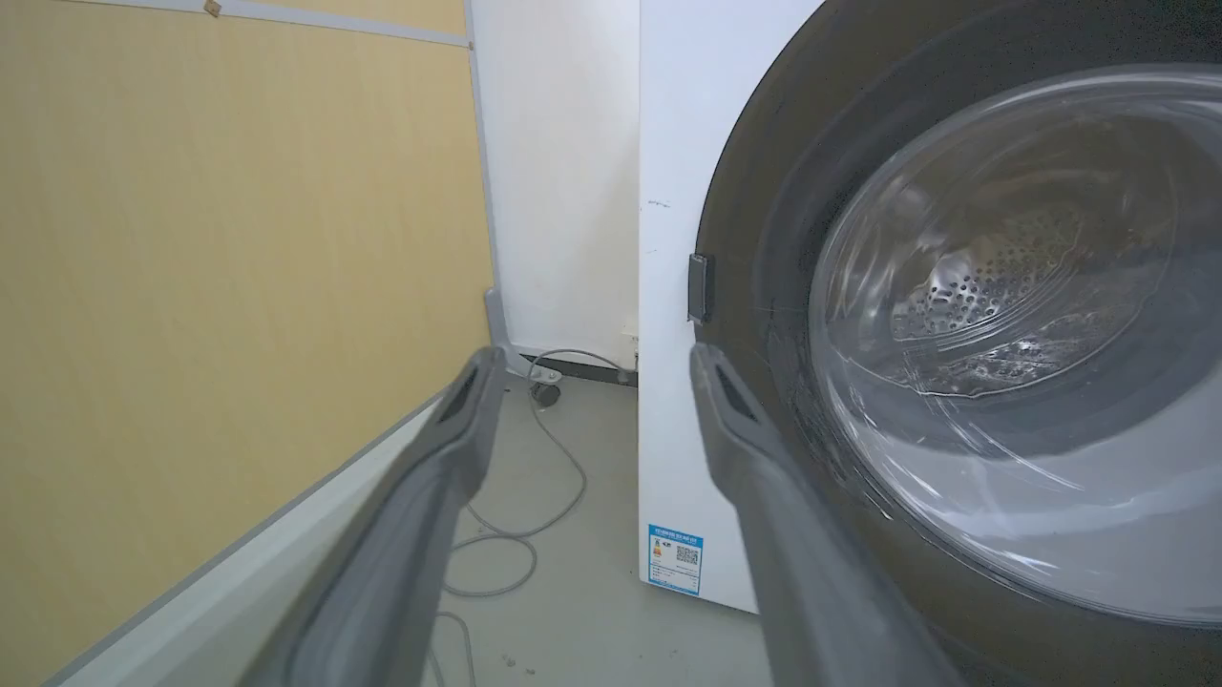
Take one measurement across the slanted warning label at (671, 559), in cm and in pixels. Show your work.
Actual size ≈ 6.9 cm
Edge pixels: (649, 557), (702, 563)
Size in the image = √((702 − 649)² + (563 − 557)²) = 53 px
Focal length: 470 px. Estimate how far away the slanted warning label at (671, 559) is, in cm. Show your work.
Distance from the camera = focal length × actual size / size in the image = 470 × 6.9 / 53 = 61.2 cm
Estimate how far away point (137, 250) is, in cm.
48.7
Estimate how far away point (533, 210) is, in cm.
103.5
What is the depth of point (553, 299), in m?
1.114
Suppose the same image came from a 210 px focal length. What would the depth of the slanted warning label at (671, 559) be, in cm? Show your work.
Distance from the camera = focal length × actual size / size in the image = 210 × 6.9 / 53 = 27.3 cm
